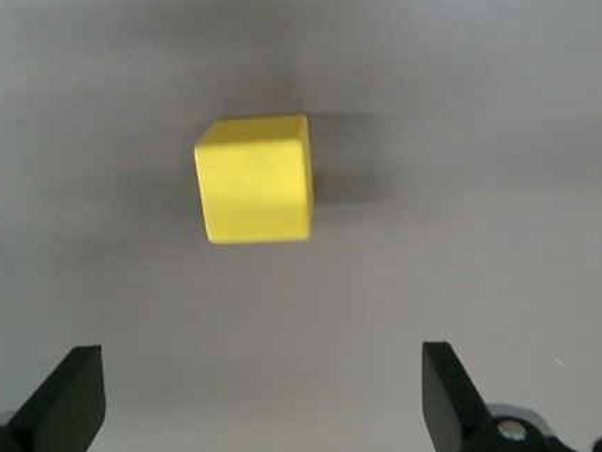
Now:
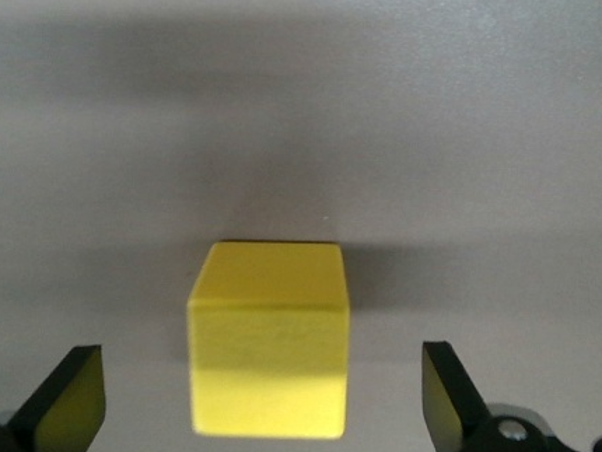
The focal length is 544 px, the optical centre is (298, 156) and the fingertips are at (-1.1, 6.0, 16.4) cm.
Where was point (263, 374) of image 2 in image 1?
[249, 196]
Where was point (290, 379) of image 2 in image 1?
[268, 198]
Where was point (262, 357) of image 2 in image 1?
[247, 184]
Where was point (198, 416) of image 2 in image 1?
[209, 229]
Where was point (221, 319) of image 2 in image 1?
[216, 157]
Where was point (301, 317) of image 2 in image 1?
[271, 151]
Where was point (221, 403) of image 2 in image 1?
[224, 219]
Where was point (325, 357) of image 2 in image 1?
[290, 180]
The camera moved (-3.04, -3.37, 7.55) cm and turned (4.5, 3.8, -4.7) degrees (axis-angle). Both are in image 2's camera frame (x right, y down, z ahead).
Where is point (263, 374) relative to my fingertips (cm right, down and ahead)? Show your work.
Same point in image 1: (249, 196)
Lens distortion: small
Corrected for the turn = (249, 196) rotated by (-4.5, -3.8, 4.7) degrees = (207, 234)
Parallax in y = 234 − 374 = -140 px
Pixels from centre = 234 − 156 = 78 px
Depth = (focal length × move down − pixels from centre × move ahead) / parallax = (544 × (-3.37) − 78 × 7.55) / (-140) = (-1833.28 − 588.9) / (-140) = -2422.18 / (-140) = 17.3 cm
Right of the camera = (x − centre x) × depth / focal length = (263 − 298) × 17.3 / 544 = -1.1 cm
Down from the camera = (y − centre y) × depth / focal length = (374 − 156) × 17.3 / 544 = 6.9 cm
Offset = (right, down, depth) − fingertips = (-1.1, 6.9, 17.3) − (-1.1, 6.0, 16.4) = (0.0, 0.9, 0.9) cm
Between the fingers? maybe
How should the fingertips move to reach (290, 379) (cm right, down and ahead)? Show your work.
Same point in image 1: (268, 198)
Lens distortion: small
Corrected for the turn = (268, 198) rotated by (-4.5, -3.8, 4.7) degrees = (226, 238)
Parallax in y = 238 − 379 = -141 px
Pixels from centre = 238 − 156 = 82 px
Depth = (focal length × move down − pixels from centre × move ahead) / parallax = (544 × (-3.37) − 82 × 7.55) / (-141) = (-1833.28 − 619.1) / (-141) = -2452.38 / (-141) = 17.4 cm
Right of the camera = (x − centre x) × depth / focal length = (290 − 298) × 17.4 / 544 = -0.3 cm
Down from the camera = (y − centre y) × depth / focal length = (379 − 156) × 17.4 / 544 = 7.1 cm
Offset = (right, down, depth) − fingertips = (-0.3, 7.1, 17.4) − (-1.1, 6.0, 16.4) = (0.8, 1.1, 1.0) cm
Between the fingers? maybe
